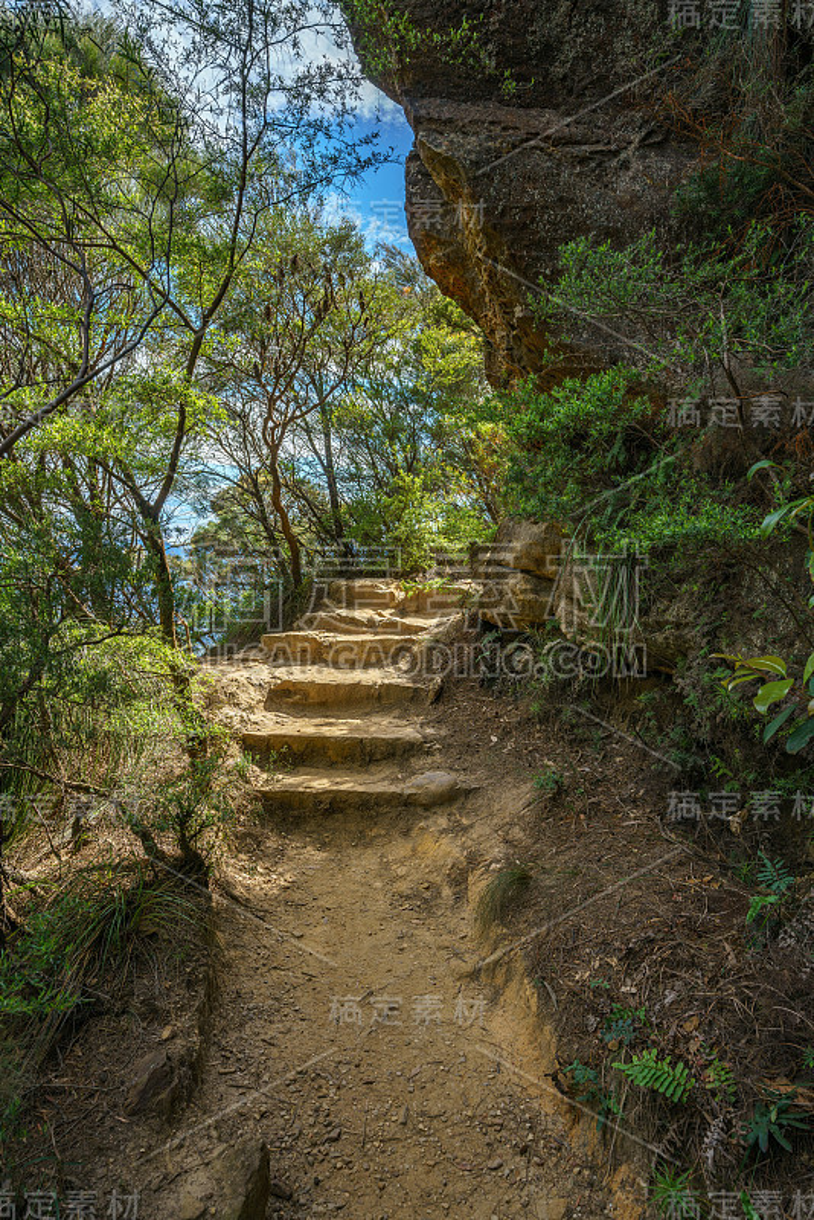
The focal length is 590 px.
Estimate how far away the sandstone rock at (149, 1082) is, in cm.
231.4
